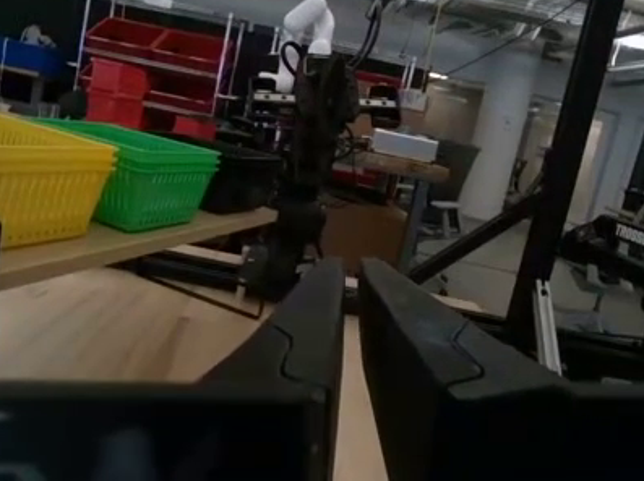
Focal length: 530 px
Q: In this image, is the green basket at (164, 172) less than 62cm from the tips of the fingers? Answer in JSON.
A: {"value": true}
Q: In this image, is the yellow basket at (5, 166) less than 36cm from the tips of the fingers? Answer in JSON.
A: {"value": true}
